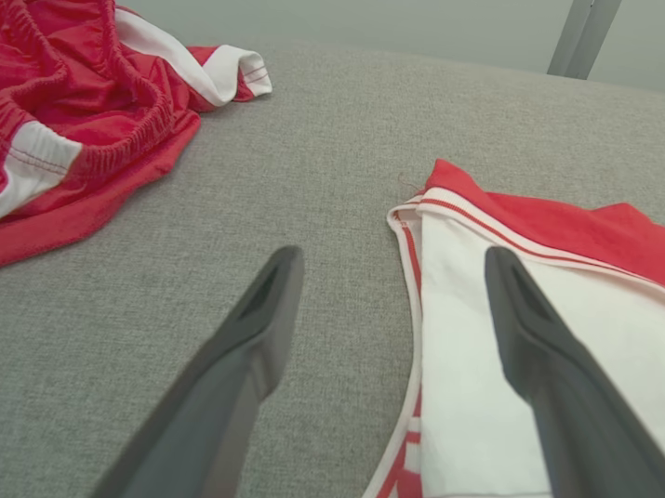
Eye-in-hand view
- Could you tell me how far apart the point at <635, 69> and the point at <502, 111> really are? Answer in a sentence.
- Between the point at <635, 69> and the point at <502, 111>, the distance is 55.9 centimeters.
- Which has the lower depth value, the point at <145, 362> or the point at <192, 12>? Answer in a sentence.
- Of the point at <145, 362> and the point at <192, 12>, the one in front from the camera's view is the point at <145, 362>.
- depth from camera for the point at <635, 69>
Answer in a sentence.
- The picture puts the point at <635, 69> at a depth of 69.7 centimeters.
